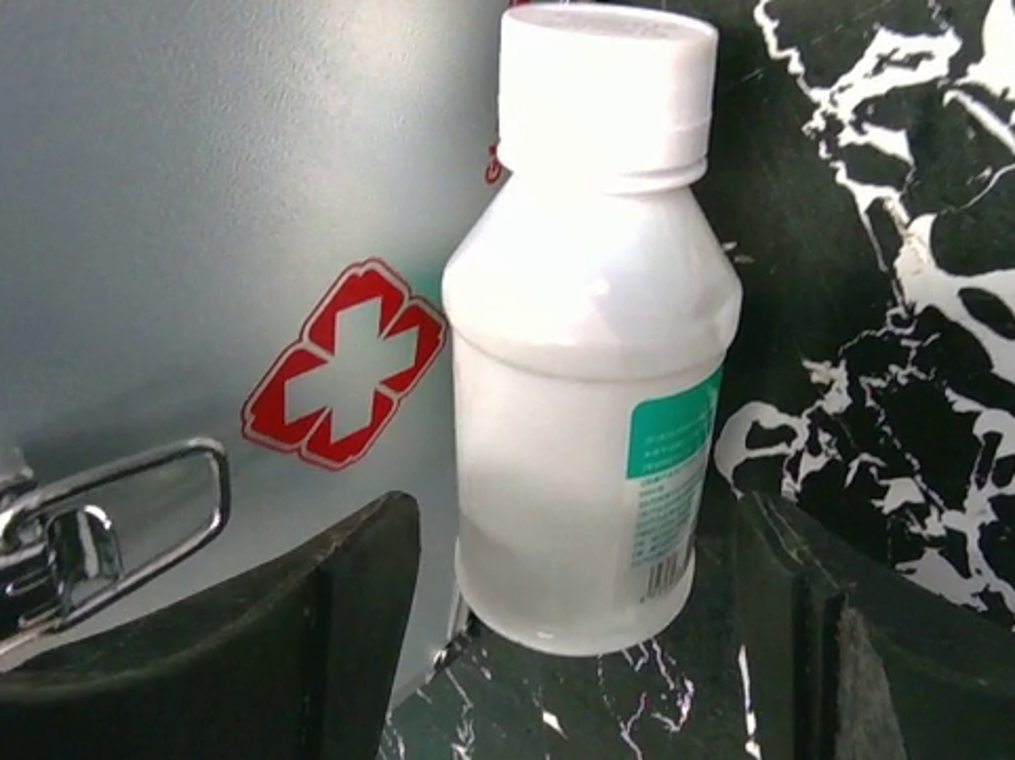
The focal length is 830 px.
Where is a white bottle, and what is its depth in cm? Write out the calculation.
Position in the image: (592, 289)
Opposite edges: (453, 329), (733, 329)
Span in pixels = 733 - 453 = 280 px
Real span: about 4.1 cm
Depth = focal length * real span / span in pixels = 830 * 4.1 / 280 = 12.2 cm
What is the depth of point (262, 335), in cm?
11.3
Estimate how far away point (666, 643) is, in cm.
19.1
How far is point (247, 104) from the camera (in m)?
0.093
